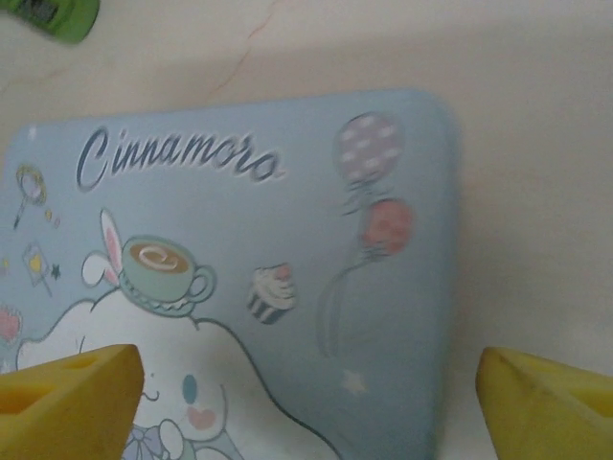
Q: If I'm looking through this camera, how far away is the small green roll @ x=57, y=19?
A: The small green roll @ x=57, y=19 is at a depth of 24 centimeters.
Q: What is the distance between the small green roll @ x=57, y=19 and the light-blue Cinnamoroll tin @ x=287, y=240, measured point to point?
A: Going straight from the small green roll @ x=57, y=19 to the light-blue Cinnamoroll tin @ x=287, y=240 covers 25 centimeters.
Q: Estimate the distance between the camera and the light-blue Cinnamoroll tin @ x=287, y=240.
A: The light-blue Cinnamoroll tin @ x=287, y=240 lies at roughly 10 centimeters from the camera.
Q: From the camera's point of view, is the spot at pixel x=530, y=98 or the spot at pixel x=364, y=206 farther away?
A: Of the spot at pixel x=364, y=206 and the spot at pixel x=530, y=98, the more distant from the viewpoint is the spot at pixel x=530, y=98.
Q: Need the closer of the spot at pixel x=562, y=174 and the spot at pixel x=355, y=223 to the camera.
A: From the camera's viewpoint, the closer of the spot at pixel x=562, y=174 and the spot at pixel x=355, y=223 is the spot at pixel x=355, y=223.
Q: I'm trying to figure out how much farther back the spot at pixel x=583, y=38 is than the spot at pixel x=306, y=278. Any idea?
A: The additional distance from the camera to the spot at pixel x=583, y=38, beyond the spot at pixel x=306, y=278, is 4 centimeters.
